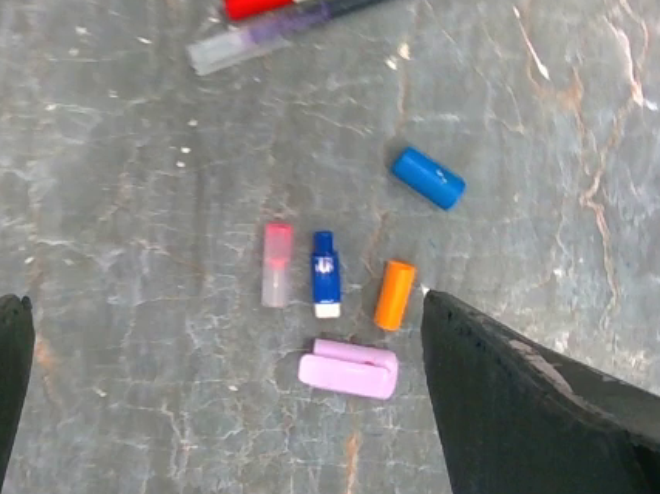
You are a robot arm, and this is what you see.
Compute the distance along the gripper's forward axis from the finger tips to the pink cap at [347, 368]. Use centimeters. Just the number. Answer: 6.3
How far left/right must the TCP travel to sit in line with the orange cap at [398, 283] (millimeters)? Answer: right 78
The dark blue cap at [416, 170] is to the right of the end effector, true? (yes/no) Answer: yes
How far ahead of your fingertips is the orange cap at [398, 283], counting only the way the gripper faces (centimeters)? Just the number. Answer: 9.2
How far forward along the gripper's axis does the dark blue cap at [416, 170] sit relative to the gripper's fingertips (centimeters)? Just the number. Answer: 12.2
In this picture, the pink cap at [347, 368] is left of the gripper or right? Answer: right
